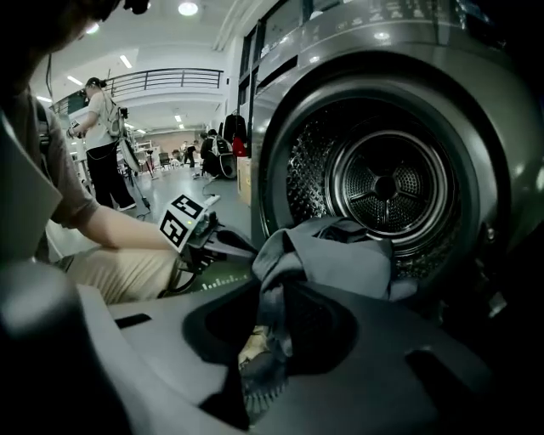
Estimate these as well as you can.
If you measured from the camera, would pixel (216, 194) or pixel (353, 179) be closer? -> pixel (353, 179)
Estimate how far from the lens pixel (255, 165) is. -> 36.5 centimetres
From this vantage point, how far off is pixel (327, 162)? -> 59.3 centimetres
How far off is pixel (268, 204) from whoever took this picture? -> 37.6 centimetres
Give me the range from the camera to pixel (353, 148). -> 50.6 centimetres
the depth at pixel (263, 234)? -> 40.8 centimetres
Q: distance between pixel (327, 162) and pixel (353, 148)? -> 14.3 centimetres
